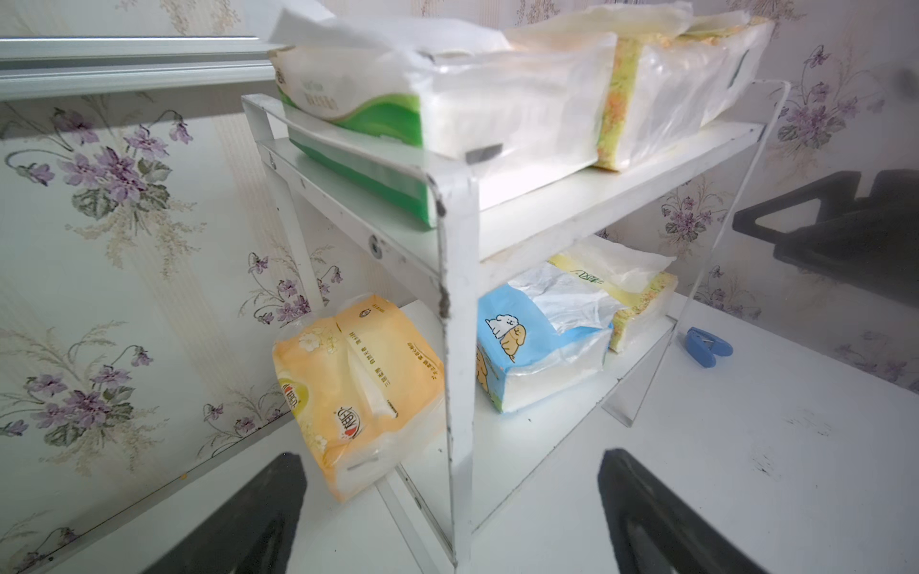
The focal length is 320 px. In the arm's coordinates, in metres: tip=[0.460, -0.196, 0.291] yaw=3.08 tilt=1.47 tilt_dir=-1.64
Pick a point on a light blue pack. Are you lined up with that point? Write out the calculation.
Light blue pack: at (521, 358)
Going straight down, the gripper lands: below the picture
Gap right in the picture: about 0.048 m
Gap up in the picture: about 0.112 m
Picture right, in the arm's axes = (cos(yaw), sin(yaw)) = (cos(3.08), sin(3.08)) = (-0.998, 0.062)
Picture up, in the arm's axes = (-sin(yaw), cos(yaw)) = (-0.062, -0.998)
Move = gap right * picture right + gap up * picture up = 0.048 * (-0.998, 0.062) + 0.112 * (-0.062, -0.998) = (-0.055, -0.109) m
New position = tip + move = (0.460, -0.196) + (-0.055, -0.109) = (0.405, -0.305) m
Distance to move = sqrt((-0.055)^2 + (-0.109)^2) = 0.122 m
Lined up (within 0.02 m)? 0.122 >= 0.02, so no
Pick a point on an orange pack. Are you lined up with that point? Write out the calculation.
Orange pack: at (359, 387)
Going straight down, the gripper lands: below the picture
Gap right in the picture: about -0.066 m
Gap up in the picture: about 0.101 m
Picture right, in the arm's axes = (cos(yaw), sin(yaw)) = (cos(3.08), sin(3.08)) = (-0.998, 0.062)
Picture up, in the arm's axes = (-sin(yaw), cos(yaw)) = (-0.062, -0.998)
Move = gap right * picture right + gap up * picture up = -0.066 * (-0.998, 0.062) + 0.101 * (-0.062, -0.998) = (0.060, -0.105) m
New position = tip + move = (0.460, -0.196) + (0.060, -0.105) = (0.520, -0.301) m
Distance to move = sqrt(0.060^2 + (-0.105)^2) = 0.121 m
Lined up (within 0.02 m)? 0.121 >= 0.02, so no
